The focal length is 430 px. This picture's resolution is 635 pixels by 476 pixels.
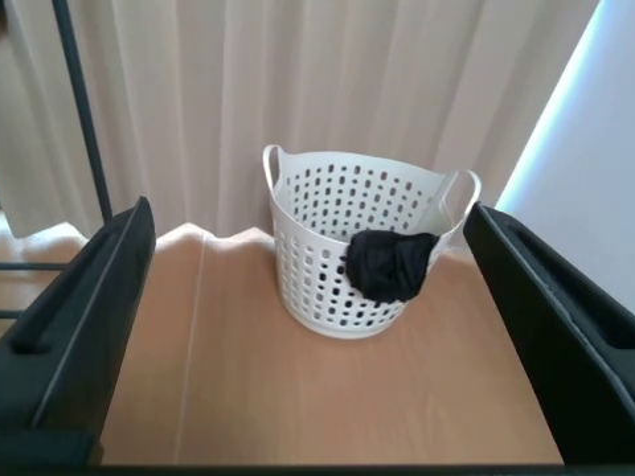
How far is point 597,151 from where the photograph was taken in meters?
0.930

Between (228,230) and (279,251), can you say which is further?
(228,230)

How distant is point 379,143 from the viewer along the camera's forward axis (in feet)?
3.582

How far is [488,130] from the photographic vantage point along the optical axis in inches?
43.85

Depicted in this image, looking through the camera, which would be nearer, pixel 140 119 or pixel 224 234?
pixel 140 119

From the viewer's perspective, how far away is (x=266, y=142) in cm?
108.8

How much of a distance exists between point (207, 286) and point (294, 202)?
32.0 centimetres

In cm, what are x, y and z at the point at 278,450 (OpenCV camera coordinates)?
(-7.6, 40.9, 81.8)

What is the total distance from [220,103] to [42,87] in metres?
0.383

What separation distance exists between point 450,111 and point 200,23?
607 millimetres

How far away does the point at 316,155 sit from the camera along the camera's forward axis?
3.528 ft

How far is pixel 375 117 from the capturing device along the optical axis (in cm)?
104.4

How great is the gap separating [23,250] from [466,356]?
1.210 metres

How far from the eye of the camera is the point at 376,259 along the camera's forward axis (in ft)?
2.629

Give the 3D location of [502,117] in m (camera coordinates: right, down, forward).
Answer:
(0.449, -0.297, 1.085)

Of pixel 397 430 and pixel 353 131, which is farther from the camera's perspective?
pixel 353 131

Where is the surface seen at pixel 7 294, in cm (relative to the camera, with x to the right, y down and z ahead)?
(-78.0, 14.2, 100.1)

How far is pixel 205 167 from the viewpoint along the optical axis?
109.8cm

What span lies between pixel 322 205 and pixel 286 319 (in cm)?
31.7

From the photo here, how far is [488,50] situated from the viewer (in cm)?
96.7

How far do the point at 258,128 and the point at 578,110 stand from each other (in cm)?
72.5
